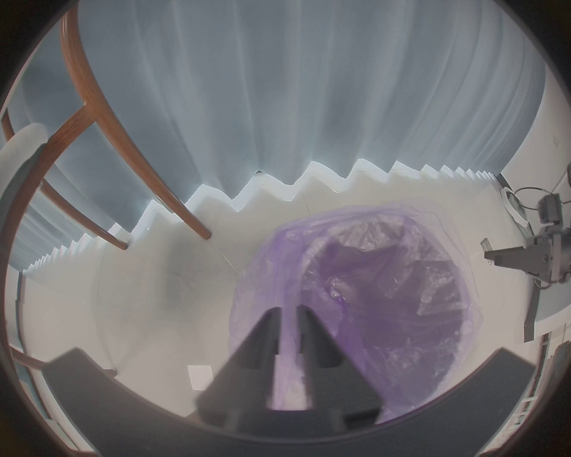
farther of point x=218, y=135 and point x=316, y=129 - Point x=316, y=129
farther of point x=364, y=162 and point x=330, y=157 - Point x=364, y=162
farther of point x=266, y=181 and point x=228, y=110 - Point x=266, y=181
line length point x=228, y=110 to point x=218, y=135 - 0.062 m
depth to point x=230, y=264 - 0.395 m
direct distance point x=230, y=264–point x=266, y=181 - 0.311 m
